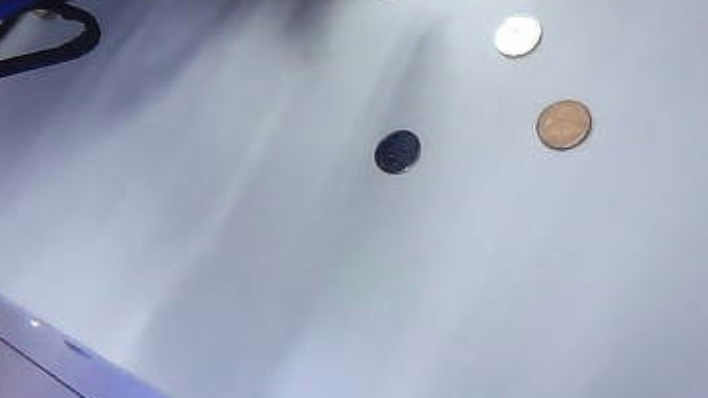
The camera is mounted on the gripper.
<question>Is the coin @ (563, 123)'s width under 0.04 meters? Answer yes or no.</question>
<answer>yes</answer>
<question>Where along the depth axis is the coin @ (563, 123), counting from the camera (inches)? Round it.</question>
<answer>13 inches</answer>
